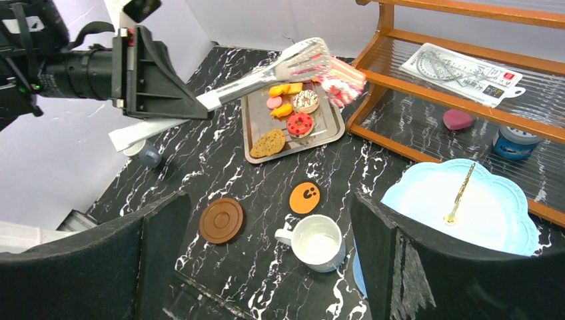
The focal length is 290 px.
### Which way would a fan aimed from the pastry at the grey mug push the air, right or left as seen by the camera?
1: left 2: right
1

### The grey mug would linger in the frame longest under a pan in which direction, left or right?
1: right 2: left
2

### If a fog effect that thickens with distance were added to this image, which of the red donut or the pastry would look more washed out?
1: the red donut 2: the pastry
1

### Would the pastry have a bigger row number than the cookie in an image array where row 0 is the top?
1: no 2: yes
1

